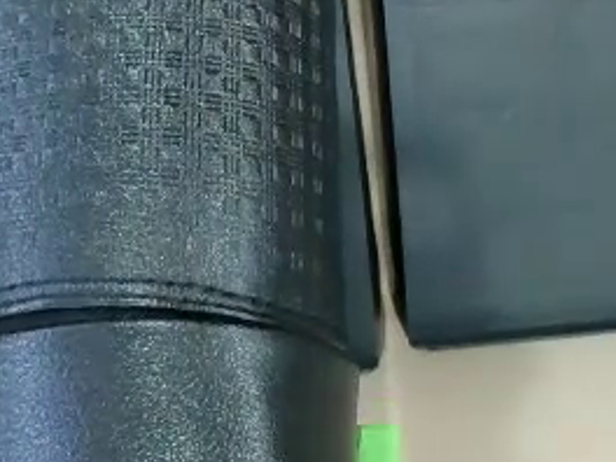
distance camera to the textured shoe located at [134, 145] ... 10 centimetres
the spot at [423, 330] range from camera ... 27 centimetres
proximity winner the spot at [169, 64] vs the spot at [481, 166] ... the spot at [169, 64]
range to the spot at [575, 96] ... 26 centimetres
the spot at [269, 404] vs the spot at [556, 108] farther ... the spot at [556, 108]
true distance the spot at [316, 458] to the textured shoe located at [134, 145] ... 5 centimetres
